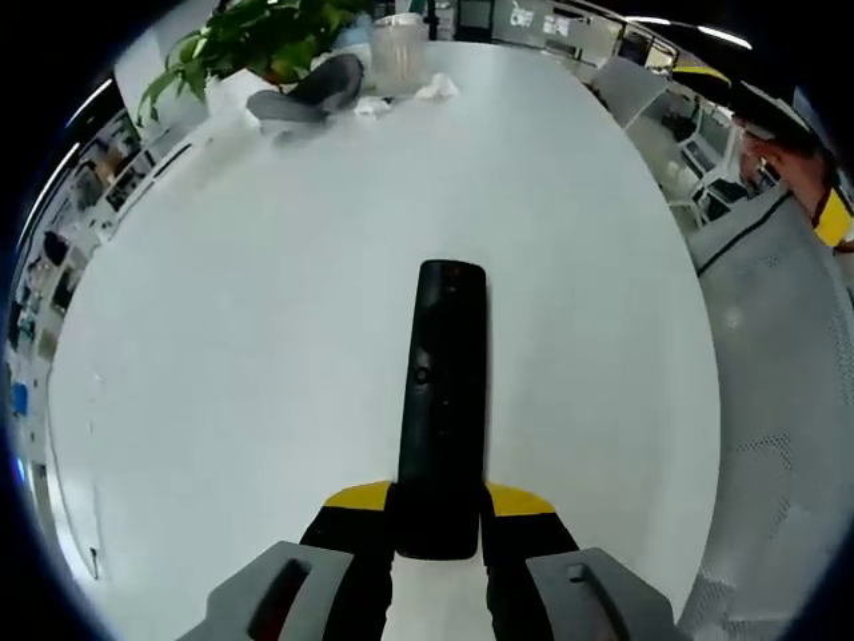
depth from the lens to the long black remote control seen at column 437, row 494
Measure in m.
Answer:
Roughly 0.107 m.
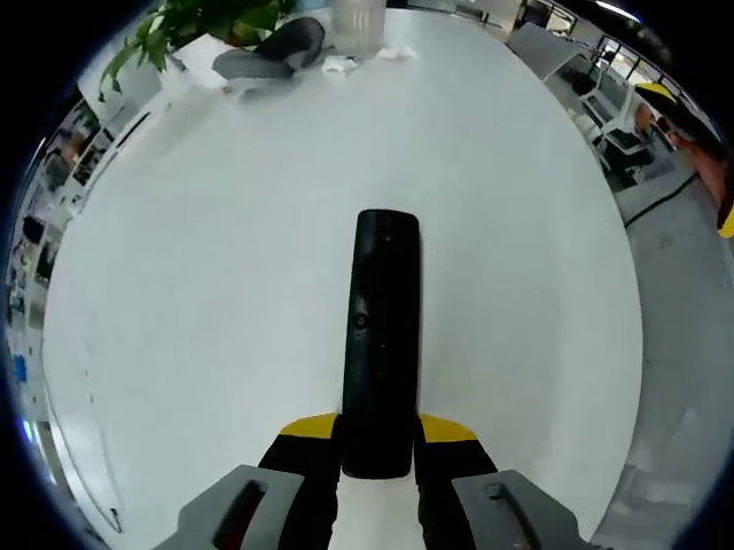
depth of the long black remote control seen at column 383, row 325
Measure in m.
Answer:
Roughly 0.120 m.
